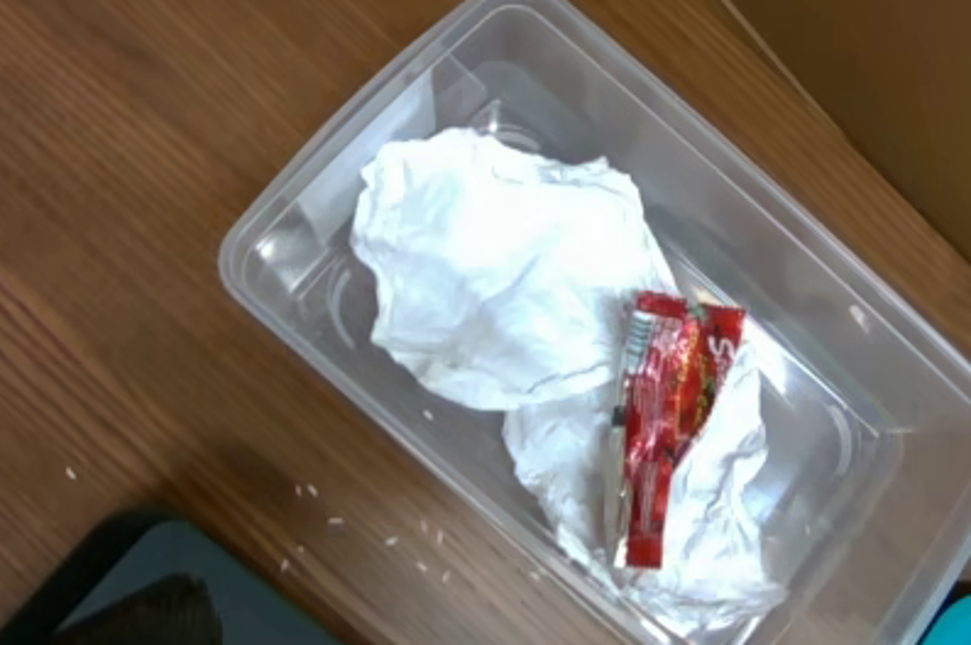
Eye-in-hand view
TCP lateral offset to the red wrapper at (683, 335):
4.0 cm to the right
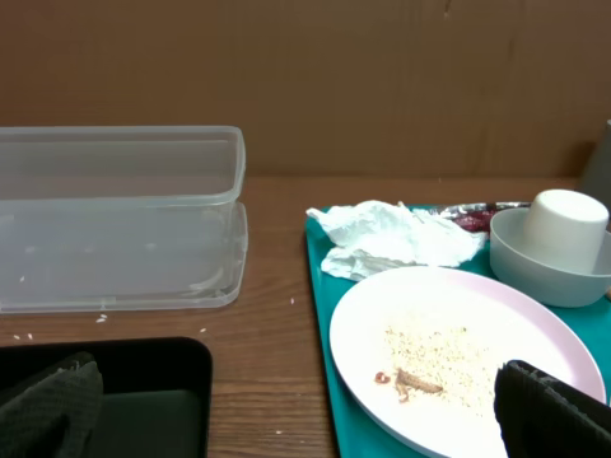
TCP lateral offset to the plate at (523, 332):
17.7 cm to the right
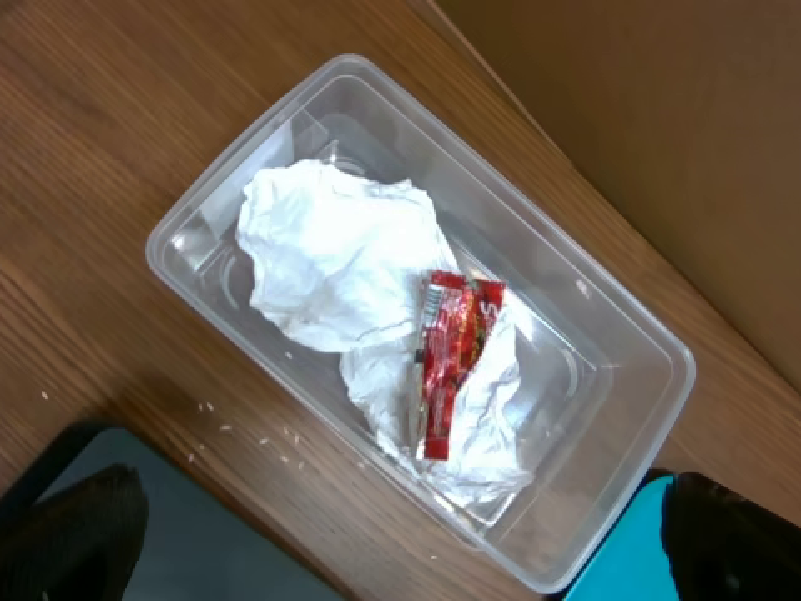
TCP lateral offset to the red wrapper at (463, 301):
4.1 cm to the right
